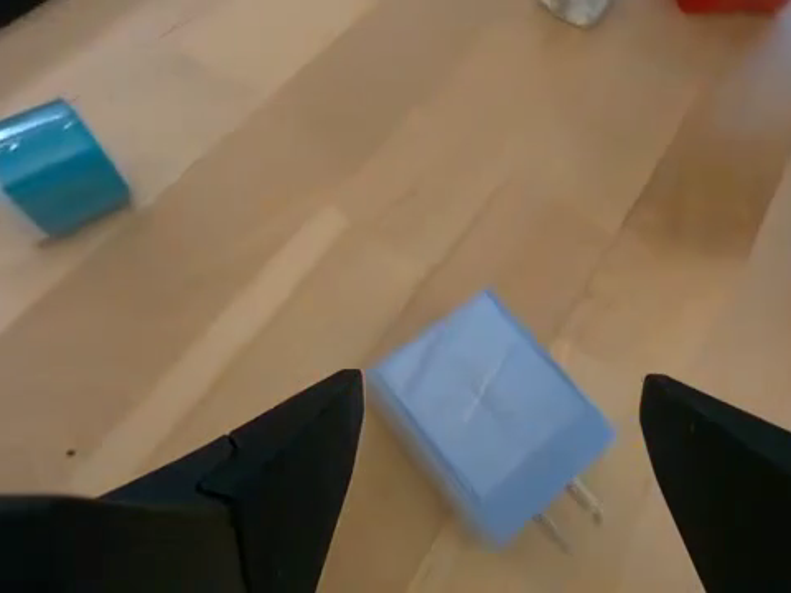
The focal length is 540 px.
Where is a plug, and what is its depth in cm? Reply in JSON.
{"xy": [491, 410], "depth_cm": 13.9}
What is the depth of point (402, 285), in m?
0.181
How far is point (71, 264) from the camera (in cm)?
17.0
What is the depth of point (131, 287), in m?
0.169
